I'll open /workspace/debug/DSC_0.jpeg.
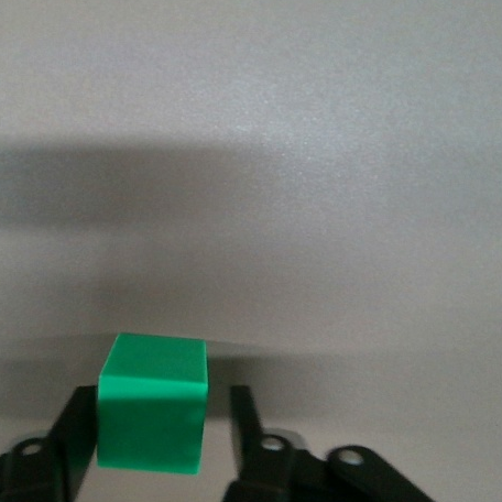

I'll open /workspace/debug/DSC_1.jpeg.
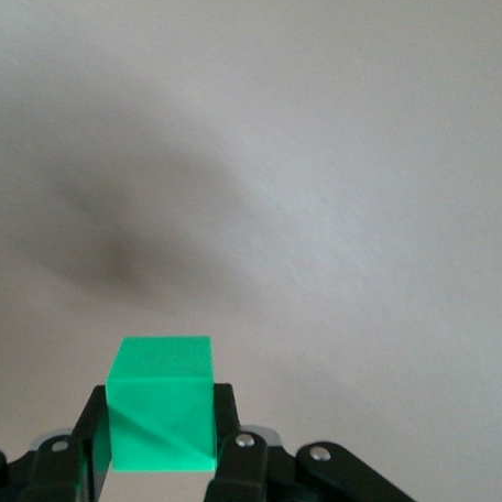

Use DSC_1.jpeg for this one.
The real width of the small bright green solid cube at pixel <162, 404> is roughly 1.3 in.
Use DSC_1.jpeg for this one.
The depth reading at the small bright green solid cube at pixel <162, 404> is 5.3 in.
